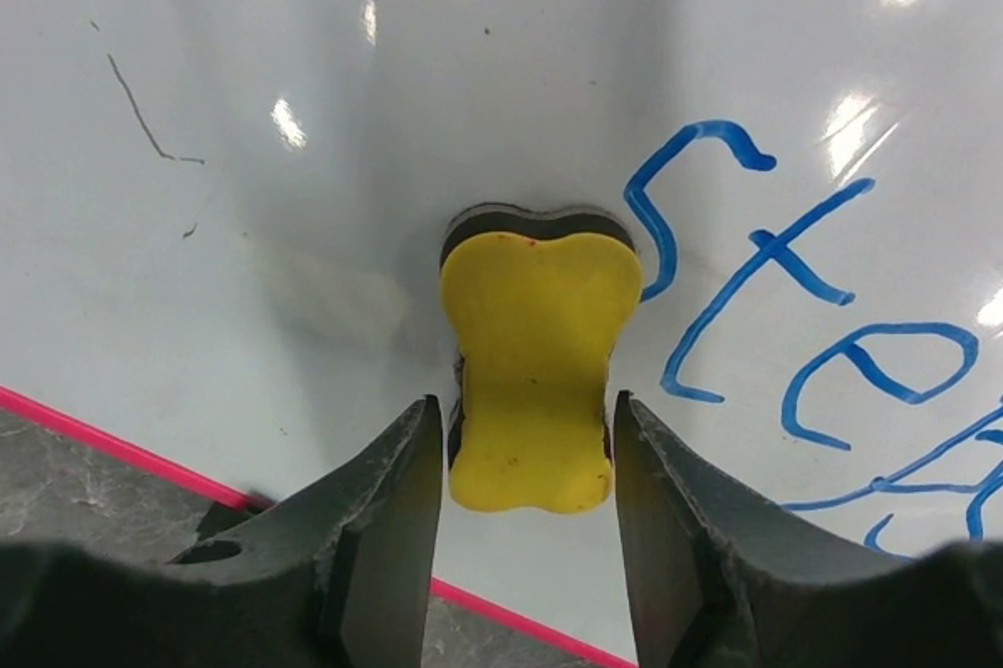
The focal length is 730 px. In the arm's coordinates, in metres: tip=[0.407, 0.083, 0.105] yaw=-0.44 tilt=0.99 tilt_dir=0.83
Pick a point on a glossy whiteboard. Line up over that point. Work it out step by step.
Glossy whiteboard: pixel (903, 128)
Going straight down, the gripper lands at: (528, 414)
Offset right in the picture ≈ 0.060 m
Offset up in the picture ≈ 0.056 m
Picture right, in the arm's axes = (cos(yaw), sin(yaw)) = (cos(-0.44), sin(-0.44)) = (0.905, -0.426)
Picture up, in the arm's axes = (-sin(yaw), cos(yaw)) = (0.426, 0.905)
Move = offset right × picture right + offset up × picture up = 0.060 × (0.905, -0.426) + 0.056 × (0.426, 0.905) = (0.078, 0.025) m
New position = tip + move = (0.407, 0.083) + (0.078, 0.025) = (0.485, 0.108) m
Distance to move = √(0.078² + 0.025²) = 0.082 m
Already lined up (within 0.02 m)? 0.082 ≥ 0.02, so no
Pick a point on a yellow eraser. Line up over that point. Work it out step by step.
Yellow eraser: pixel (542, 272)
Going straight down, the gripper lands at: (528, 414)
Offset right in the picture ≈ -0.003 m
Offset up in the picture ≈ 0.028 m
Picture right, in the arm's axes = (cos(yaw), sin(yaw)) = (cos(-0.44), sin(-0.44)) = (0.905, -0.426)
Picture up, in the arm's axes = (-sin(yaw), cos(yaw)) = (0.426, 0.905)
Move = offset right × picture right + offset up × picture up = -0.003 × (0.905, -0.426) + 0.028 × (0.426, 0.905) = (0.009, 0.027) m
New position = tip + move = (0.407, 0.083) + (0.009, 0.027) = (0.416, 0.110) m
Distance to move = √(0.009² + 0.027²) = 0.028 m
Already lined up (within 0.02 m)? 0.028 ≥ 0.02, so no
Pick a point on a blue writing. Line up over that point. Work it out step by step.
Blue writing: pixel (849, 348)
Going straight down, the gripper lands at: (528, 414)
Offset right in the picture ≈ 0.074 m
Offset up in the picture ≈ 0.014 m
Picture right, in the arm's axes = (cos(yaw), sin(yaw)) = (cos(-0.44), sin(-0.44)) = (0.905, -0.426)
Picture up, in the arm's axes = (-sin(yaw), cos(yaw)) = (0.426, 0.905)
Move = offset right × picture right + offset up × picture up = 0.074 × (0.905, -0.426) + 0.014 × (0.426, 0.905) = (0.073, -0.019) m
New position = tip + move = (0.407, 0.083) + (0.073, -0.019) = (0.480, 0.064) m
Distance to move = √(0.073² + (-0.019)²) = 0.075 m
Already lined up (within 0.02 m)? 0.075 ≥ 0.02, so no
